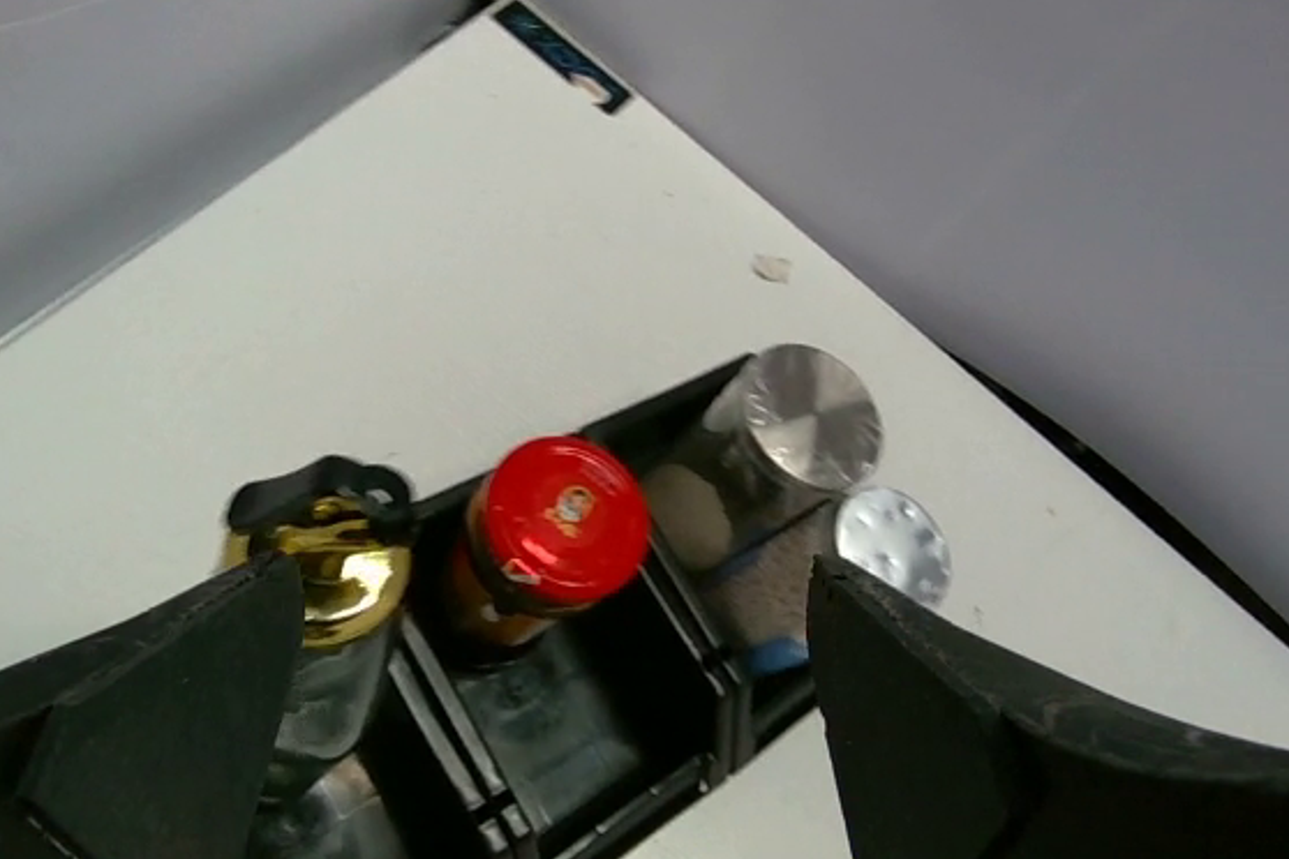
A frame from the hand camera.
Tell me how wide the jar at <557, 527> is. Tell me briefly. About 2.4 inches across.
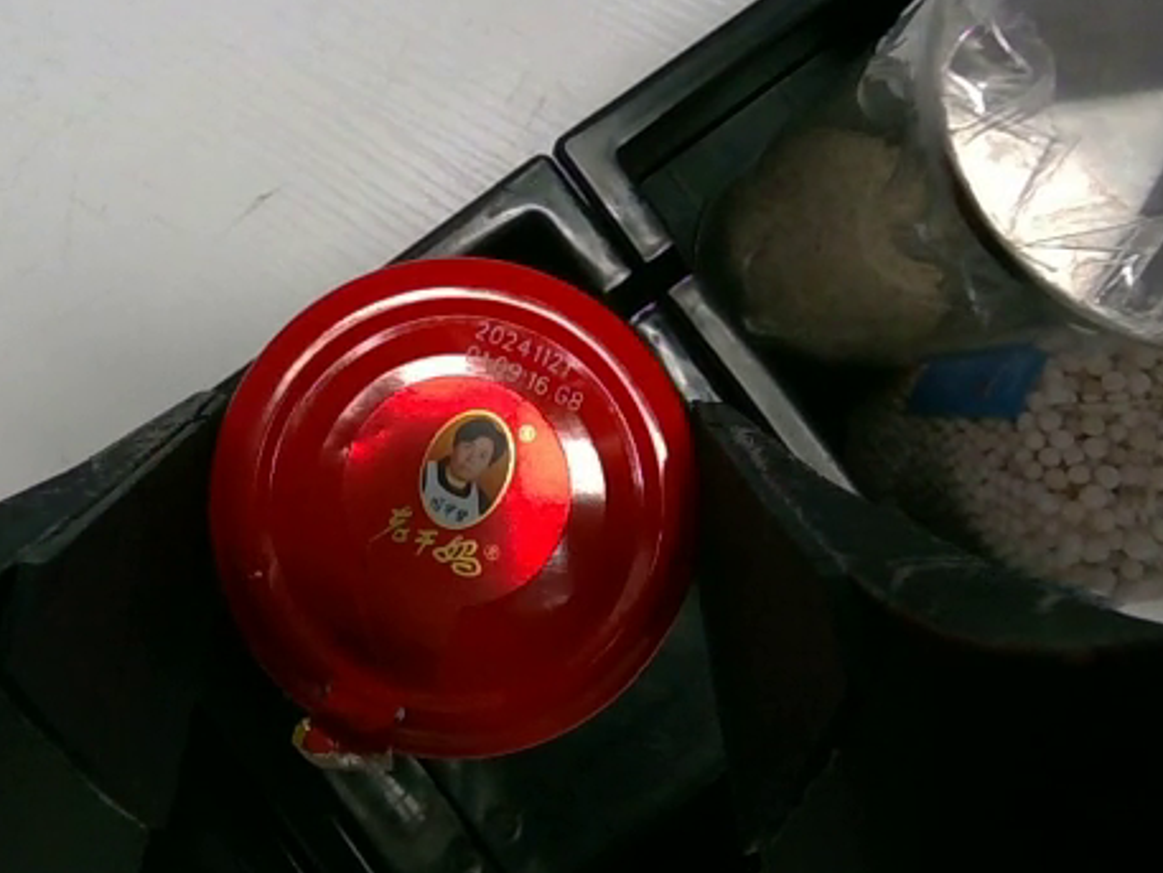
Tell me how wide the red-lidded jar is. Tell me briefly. About 1.9 inches across.
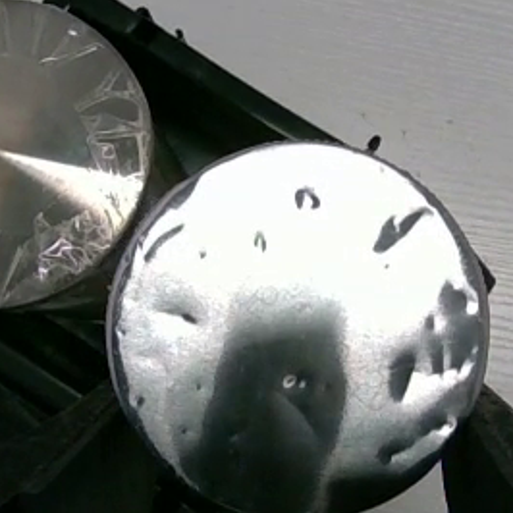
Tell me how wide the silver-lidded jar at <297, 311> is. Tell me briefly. About 2.2 inches across.
